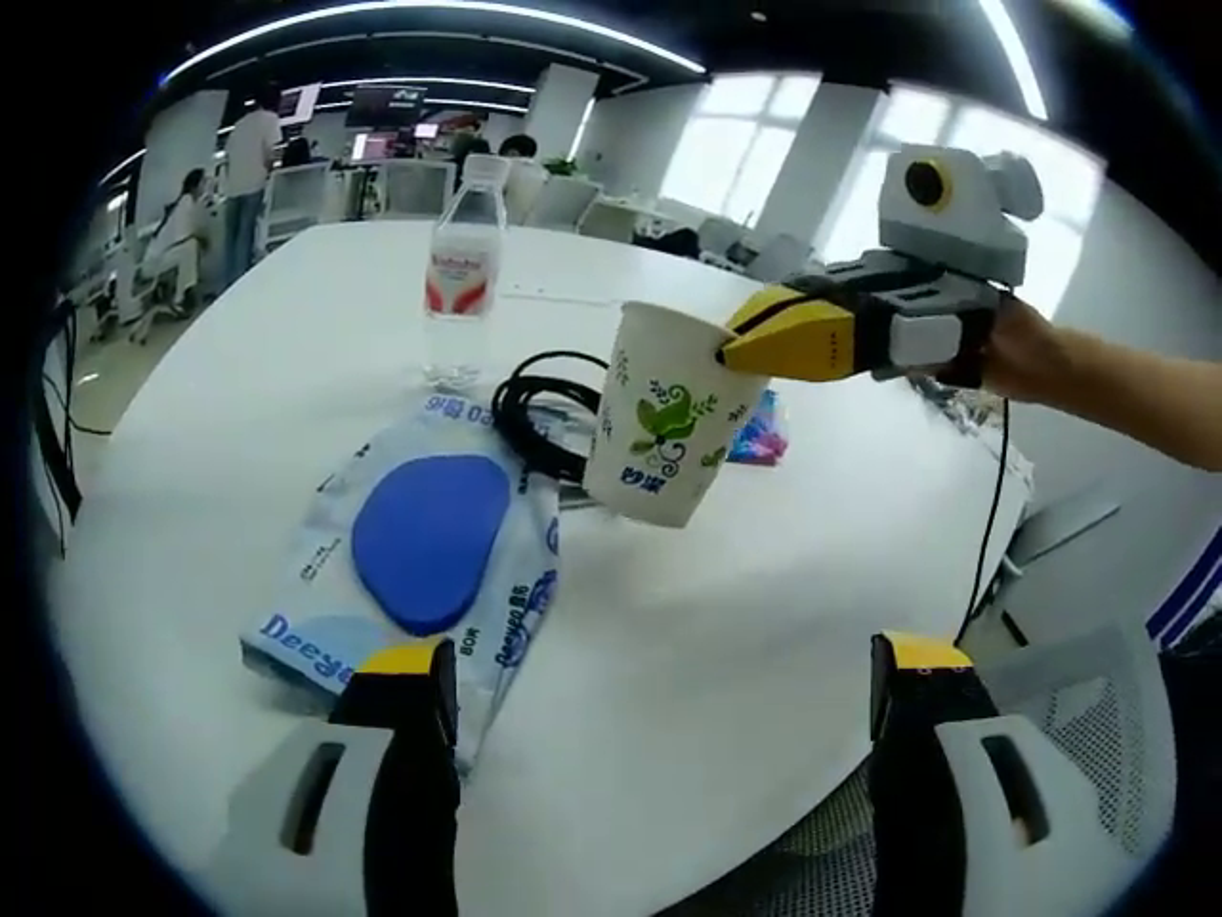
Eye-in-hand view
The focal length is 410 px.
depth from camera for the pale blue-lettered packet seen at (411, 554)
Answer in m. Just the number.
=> 0.161
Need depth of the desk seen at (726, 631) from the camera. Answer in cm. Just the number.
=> 20.4
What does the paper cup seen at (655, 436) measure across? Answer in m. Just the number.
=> 0.057
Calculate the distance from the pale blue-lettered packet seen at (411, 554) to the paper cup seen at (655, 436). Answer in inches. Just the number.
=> 4.9
